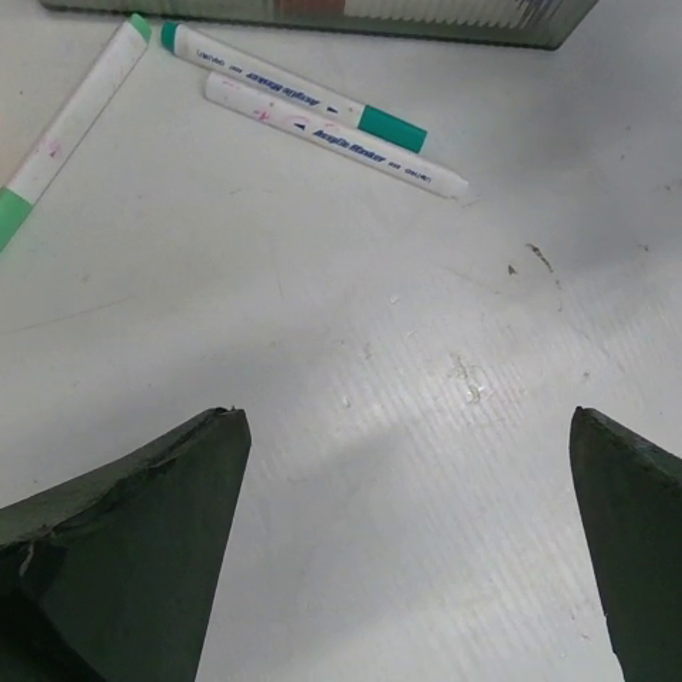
Q1. How far must the jaws travel forward to reach the level of the green-capped marker at (57, 135)?
(a) 63.9 cm
(b) 30.3 cm
(c) 14.3 cm
A1. c

